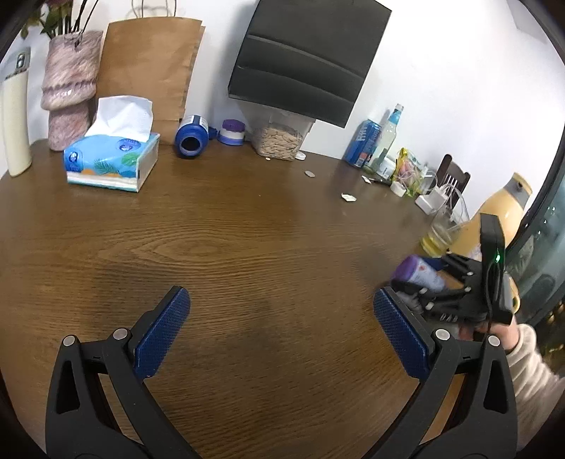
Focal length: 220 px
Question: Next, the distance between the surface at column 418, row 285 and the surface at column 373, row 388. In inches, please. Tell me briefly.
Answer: ~5.2 inches

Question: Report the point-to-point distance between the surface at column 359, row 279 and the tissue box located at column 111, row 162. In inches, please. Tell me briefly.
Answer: About 14.2 inches.

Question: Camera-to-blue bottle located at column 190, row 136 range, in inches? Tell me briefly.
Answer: Estimated at 12.7 inches.

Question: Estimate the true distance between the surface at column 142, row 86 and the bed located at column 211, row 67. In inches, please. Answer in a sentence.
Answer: No bed in view, so I can't say.

